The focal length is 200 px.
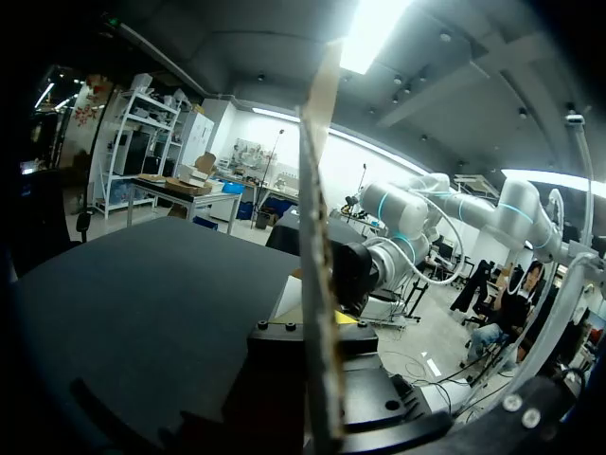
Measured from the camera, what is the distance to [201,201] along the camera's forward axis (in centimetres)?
127.3

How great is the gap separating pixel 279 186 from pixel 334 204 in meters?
1.375

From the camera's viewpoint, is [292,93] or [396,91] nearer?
[396,91]

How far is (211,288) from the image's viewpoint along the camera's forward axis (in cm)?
37.7

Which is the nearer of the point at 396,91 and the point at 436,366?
the point at 436,366

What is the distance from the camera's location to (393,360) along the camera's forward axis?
4.168 ft

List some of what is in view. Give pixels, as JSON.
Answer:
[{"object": "lid", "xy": [316, 238]}]

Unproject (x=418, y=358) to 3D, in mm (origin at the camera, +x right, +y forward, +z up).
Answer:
(928, 1316, -1088)

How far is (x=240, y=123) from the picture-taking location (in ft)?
13.717

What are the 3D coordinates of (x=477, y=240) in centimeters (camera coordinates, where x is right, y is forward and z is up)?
(463.9, 416.2, -15.8)

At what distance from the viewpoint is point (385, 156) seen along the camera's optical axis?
470.4 cm

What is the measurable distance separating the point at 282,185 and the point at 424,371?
434.5 centimetres

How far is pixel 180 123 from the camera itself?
101.94 inches

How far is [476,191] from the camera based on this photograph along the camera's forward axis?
3.652 m

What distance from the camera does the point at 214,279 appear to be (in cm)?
41.2

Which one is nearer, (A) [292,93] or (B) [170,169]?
(B) [170,169]

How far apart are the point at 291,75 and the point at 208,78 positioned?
1.663 metres

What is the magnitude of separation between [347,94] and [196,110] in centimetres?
296.8
